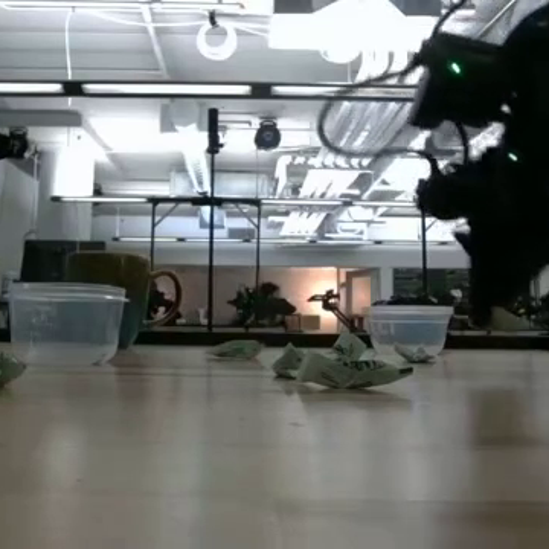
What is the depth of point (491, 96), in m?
0.38
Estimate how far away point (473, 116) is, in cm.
39.8
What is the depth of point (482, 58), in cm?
38.6
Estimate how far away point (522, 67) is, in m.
0.39
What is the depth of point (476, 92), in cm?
38.5
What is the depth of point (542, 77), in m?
0.38
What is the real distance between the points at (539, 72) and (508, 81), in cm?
2.1
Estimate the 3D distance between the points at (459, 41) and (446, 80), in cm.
4.7
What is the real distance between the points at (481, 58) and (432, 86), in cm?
4.1
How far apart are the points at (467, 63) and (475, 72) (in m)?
0.01
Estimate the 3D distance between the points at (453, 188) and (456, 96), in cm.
8.9
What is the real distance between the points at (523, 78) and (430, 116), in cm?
7.3
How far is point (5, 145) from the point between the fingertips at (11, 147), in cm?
1.6
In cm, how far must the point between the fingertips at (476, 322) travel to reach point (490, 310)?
1.8
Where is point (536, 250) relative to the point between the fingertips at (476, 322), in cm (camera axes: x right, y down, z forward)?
4.7, -6.0, -0.5
